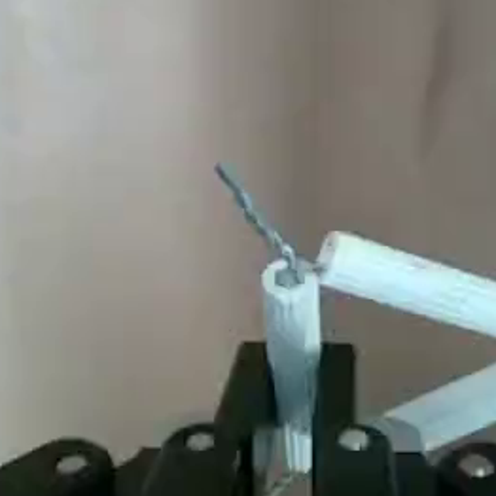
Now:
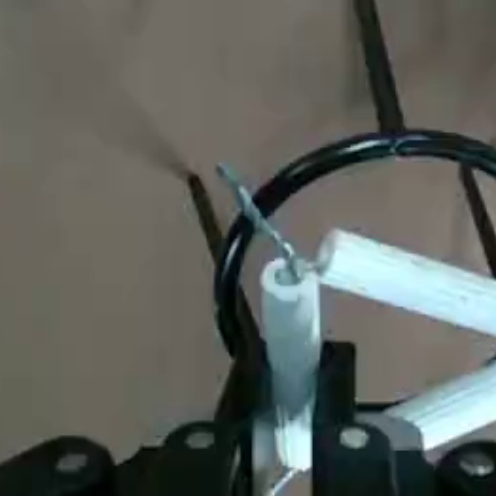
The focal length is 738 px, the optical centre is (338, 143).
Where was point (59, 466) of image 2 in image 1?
on the gripper
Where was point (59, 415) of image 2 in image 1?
out of view
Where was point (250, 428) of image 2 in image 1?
on the gripper
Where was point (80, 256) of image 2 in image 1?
out of view
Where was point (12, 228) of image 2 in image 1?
hidden
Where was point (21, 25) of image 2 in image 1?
out of view
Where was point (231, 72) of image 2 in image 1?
out of view
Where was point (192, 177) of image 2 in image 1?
out of view
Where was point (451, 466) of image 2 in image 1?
on the gripper
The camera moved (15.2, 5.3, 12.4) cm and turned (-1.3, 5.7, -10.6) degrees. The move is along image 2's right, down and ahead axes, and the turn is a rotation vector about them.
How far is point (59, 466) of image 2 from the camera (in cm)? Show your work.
Same point in image 1: it moves with the camera, so can't triangulate
Depth ≈ 10.1 cm
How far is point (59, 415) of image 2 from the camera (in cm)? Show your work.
Same point in image 1: out of view, so can't triangulate
Depth ≈ 33.4 cm
